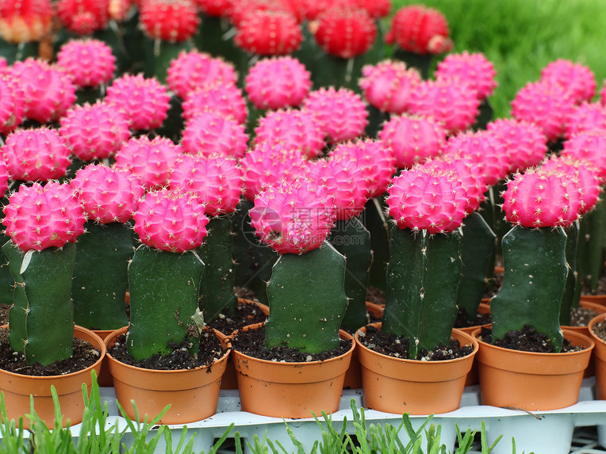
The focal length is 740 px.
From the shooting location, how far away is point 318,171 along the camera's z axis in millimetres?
1957

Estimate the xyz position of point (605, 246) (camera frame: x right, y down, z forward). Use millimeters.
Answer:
(1106, 70, 2688)

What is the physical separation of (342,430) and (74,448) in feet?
2.08

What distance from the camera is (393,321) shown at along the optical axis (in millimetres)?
2039

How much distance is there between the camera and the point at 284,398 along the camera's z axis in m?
1.91

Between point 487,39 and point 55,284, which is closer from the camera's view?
point 55,284

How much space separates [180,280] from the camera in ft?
5.87

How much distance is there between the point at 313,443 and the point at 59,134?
4.21ft

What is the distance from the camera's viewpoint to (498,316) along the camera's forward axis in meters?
2.06

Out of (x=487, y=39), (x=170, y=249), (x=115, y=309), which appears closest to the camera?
(x=170, y=249)

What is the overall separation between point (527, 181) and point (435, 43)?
5.40 feet

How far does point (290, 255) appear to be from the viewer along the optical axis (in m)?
1.83

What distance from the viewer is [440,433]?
6.16 feet

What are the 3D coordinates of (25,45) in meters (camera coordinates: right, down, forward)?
(-1.25, -0.82, 3.31)

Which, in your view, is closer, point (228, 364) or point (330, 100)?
point (228, 364)

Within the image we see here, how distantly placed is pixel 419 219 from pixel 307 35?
1.94 m

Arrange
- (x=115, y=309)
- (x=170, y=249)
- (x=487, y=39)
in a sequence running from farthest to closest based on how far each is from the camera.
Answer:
(x=487, y=39) > (x=115, y=309) > (x=170, y=249)

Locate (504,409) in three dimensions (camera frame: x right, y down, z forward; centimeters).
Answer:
(56, 51, 205)

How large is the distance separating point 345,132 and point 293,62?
1.42 ft

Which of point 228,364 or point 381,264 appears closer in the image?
point 228,364

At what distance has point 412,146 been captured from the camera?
90.3 inches

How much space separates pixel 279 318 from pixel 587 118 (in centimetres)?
141

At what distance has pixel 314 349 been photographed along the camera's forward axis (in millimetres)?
1910
